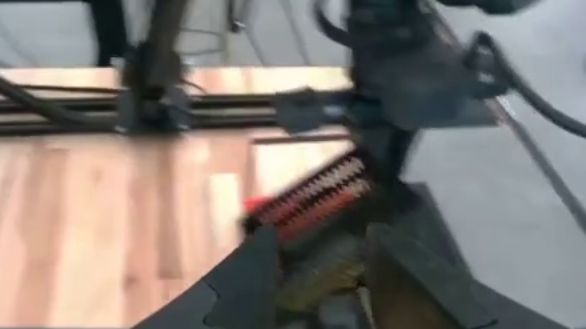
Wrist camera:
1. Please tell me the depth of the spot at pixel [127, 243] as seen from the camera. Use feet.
2.1 feet
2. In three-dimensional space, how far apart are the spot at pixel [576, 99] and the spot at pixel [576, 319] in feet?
5.3 feet
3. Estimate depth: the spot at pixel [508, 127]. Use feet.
7.9 feet
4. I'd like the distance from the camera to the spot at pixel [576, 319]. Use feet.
5.4 feet
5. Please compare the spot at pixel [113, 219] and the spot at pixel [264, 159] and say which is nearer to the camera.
the spot at pixel [113, 219]
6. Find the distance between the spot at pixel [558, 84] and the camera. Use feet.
9.2 feet
